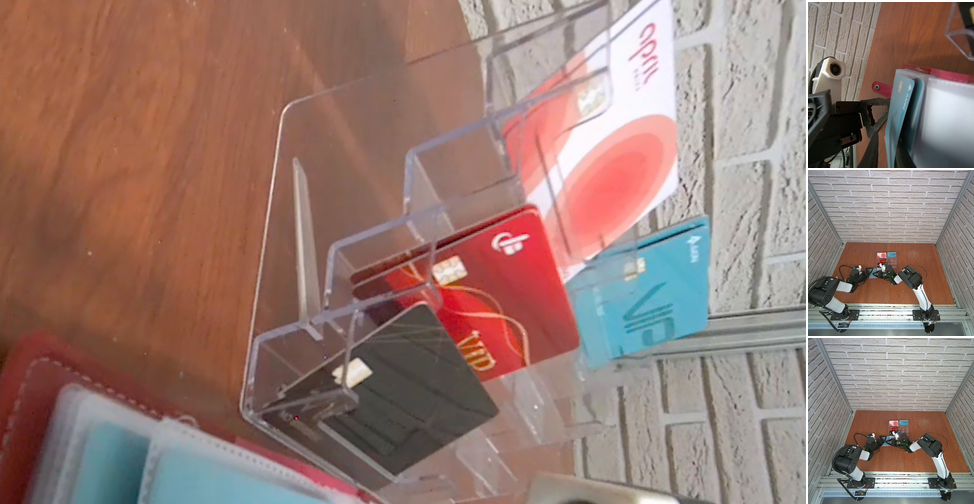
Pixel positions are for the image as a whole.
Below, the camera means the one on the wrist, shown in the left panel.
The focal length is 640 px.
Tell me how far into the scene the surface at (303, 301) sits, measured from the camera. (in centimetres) 18
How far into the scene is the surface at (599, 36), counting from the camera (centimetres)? 20
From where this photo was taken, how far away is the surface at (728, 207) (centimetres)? 73
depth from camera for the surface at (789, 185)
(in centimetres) 70
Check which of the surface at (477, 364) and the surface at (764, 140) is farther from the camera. surface at (764, 140)
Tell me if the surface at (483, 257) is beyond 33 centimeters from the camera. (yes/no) No.
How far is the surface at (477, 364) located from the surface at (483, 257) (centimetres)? 6
